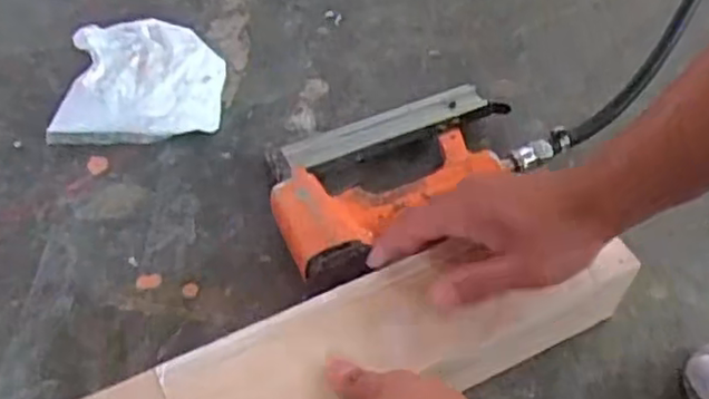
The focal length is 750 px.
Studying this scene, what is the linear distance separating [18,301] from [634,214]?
477mm

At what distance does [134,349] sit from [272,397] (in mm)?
162

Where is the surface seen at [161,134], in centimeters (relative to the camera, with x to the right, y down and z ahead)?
(-18.2, -6.1, 70.2)

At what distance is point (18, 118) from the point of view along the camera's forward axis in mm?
716

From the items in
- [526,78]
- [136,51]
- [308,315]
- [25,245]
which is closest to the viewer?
[308,315]

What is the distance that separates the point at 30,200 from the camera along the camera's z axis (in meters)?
0.665

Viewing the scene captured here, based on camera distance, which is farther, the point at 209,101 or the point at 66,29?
the point at 66,29

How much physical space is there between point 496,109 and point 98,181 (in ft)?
1.226

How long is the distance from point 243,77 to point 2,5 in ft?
1.029

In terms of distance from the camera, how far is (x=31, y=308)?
60.5 cm

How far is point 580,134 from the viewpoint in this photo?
25.70 inches

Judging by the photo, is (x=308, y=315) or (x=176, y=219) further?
(x=176, y=219)

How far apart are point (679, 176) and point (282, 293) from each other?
313 millimetres

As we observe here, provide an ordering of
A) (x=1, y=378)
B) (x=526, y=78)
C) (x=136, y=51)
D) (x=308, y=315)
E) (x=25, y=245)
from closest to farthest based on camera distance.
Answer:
(x=308, y=315)
(x=1, y=378)
(x=25, y=245)
(x=136, y=51)
(x=526, y=78)

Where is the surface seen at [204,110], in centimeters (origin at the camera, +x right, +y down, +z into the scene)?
(-14.0, -8.3, 69.8)

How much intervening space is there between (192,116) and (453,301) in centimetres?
33.8

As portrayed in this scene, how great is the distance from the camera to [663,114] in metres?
0.464

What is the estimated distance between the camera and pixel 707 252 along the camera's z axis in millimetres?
618

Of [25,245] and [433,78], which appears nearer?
[25,245]

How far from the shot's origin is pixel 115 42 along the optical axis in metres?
0.723

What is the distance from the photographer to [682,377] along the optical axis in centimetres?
55.5

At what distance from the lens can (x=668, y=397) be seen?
0.557 m

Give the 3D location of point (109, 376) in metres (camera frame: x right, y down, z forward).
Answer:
(-0.187, 0.135, 0.569)
